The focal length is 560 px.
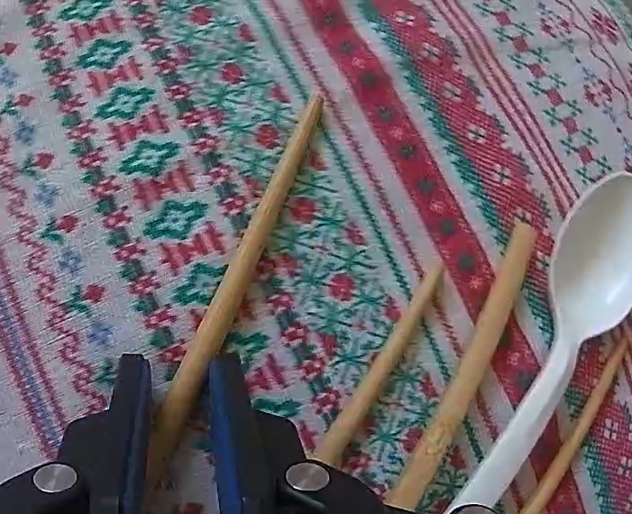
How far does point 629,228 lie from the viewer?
0.16m

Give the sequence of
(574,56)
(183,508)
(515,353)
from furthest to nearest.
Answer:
(574,56) → (515,353) → (183,508)

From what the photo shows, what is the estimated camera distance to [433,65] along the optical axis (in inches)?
6.61

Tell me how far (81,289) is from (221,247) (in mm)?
36

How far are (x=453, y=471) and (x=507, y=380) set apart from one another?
0.03m

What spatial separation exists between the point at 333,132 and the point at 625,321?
0.12m

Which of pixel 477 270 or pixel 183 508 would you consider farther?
pixel 477 270

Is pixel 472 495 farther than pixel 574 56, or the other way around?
pixel 574 56

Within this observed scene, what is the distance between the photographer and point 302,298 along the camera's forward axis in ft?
0.46

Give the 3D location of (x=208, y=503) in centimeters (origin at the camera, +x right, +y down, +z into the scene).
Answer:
(-2.3, 5.8, 12.1)

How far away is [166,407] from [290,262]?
0.05 meters

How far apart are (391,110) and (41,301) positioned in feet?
0.36

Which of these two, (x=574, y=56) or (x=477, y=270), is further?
(x=574, y=56)

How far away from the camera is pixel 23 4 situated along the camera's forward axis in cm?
13.6

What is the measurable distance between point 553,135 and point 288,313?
11.1cm

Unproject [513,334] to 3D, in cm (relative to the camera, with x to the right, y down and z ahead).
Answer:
(5.8, 2.2, 15.3)

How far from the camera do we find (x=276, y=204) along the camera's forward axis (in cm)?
14.2

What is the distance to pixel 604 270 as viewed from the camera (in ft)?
0.51

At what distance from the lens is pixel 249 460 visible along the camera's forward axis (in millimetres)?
84

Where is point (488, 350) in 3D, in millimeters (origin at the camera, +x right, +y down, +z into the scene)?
(47, 25, 145)

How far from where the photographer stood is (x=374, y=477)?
13.2cm

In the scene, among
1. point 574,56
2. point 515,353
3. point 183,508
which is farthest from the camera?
point 574,56

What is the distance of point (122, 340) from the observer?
0.408 feet
